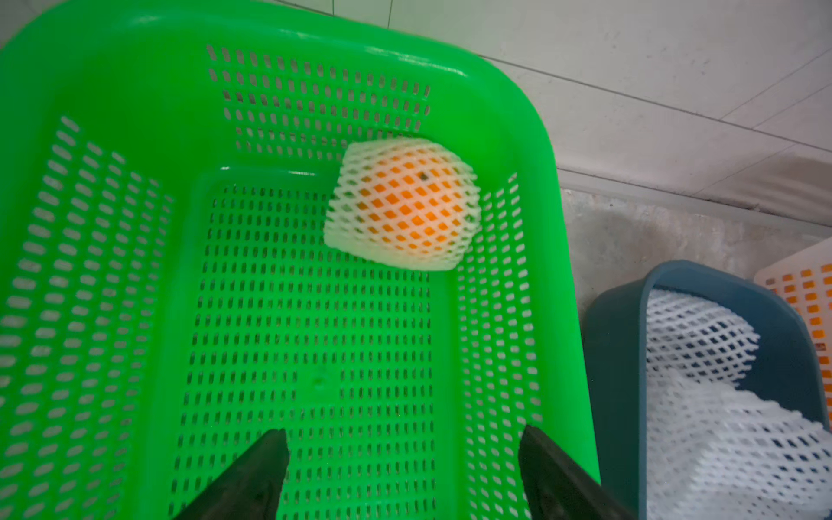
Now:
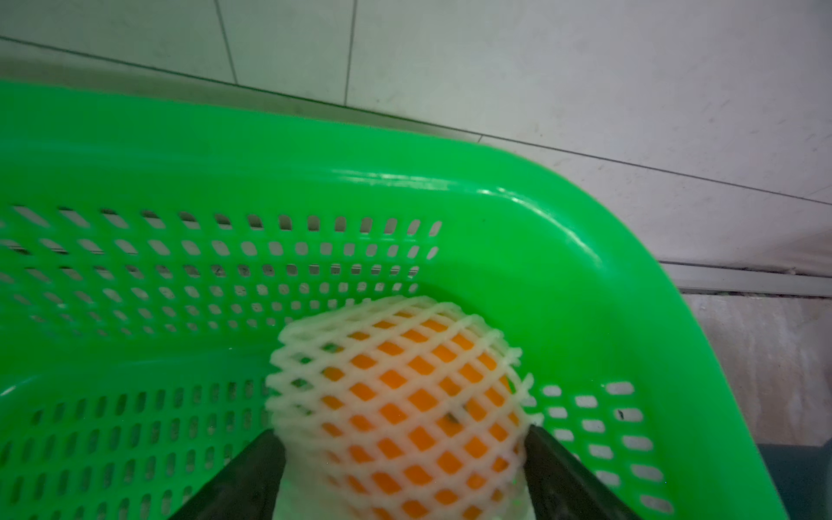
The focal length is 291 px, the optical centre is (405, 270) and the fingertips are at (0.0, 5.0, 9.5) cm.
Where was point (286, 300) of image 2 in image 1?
[349, 138]
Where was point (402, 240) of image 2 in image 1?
[410, 97]
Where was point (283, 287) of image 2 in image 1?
[349, 128]
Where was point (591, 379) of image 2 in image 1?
[502, 179]
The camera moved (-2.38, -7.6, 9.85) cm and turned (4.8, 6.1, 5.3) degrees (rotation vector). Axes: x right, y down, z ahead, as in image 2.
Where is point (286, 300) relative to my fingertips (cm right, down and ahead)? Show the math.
Match in image 1: (349, 138)
Lens distortion: small, but non-square pixels can throw off triangulation
Depth ≈ 11.0 cm
Right of the camera = (x - centre x) × depth / focal length = (286 - 405) × 11.0 / 291 = -4.5 cm
Down from the camera = (y - centre y) × depth / focal length = (300 - 270) × 11.0 / 291 = 1.1 cm
Offset = (right, down, depth) - fingertips = (-4.5, 1.1, 11.0) - (0.0, 5.0, 9.5) = (-4.5, -3.9, 1.5) cm
Between the fingers? no
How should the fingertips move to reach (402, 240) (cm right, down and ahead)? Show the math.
Match in image 1: (410, 97)
Lens distortion: small, but non-square pixels can throw off triangulation
Depth ≈ 9.3 cm
Right of the camera = (x - centre x) × depth / focal length = (402 - 405) × 9.3 / 291 = -0.1 cm
Down from the camera = (y - centre y) × depth / focal length = (240 - 270) × 9.3 / 291 = -1.0 cm
Offset = (right, down, depth) - fingertips = (-0.1, -1.0, 9.3) - (0.0, 5.0, 9.5) = (-0.1, -6.0, -0.2) cm
Between the fingers? no
